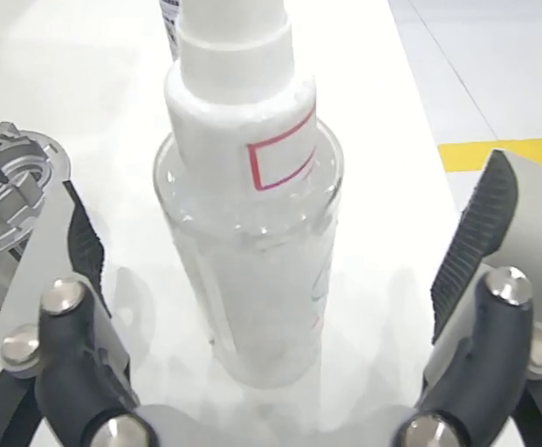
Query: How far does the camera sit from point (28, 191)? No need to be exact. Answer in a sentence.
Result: Point (28, 191) sits about 13 centimetres away.
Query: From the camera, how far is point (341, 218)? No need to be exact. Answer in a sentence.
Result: I'd say 19 centimetres.
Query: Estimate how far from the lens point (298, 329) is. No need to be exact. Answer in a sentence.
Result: I'd estimate 13 centimetres.
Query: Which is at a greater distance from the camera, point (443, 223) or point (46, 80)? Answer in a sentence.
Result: The more distant is point (46, 80).
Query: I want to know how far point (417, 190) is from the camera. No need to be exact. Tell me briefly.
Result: Around 19 centimetres.
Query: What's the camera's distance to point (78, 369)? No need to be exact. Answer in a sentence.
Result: That's 8 centimetres.
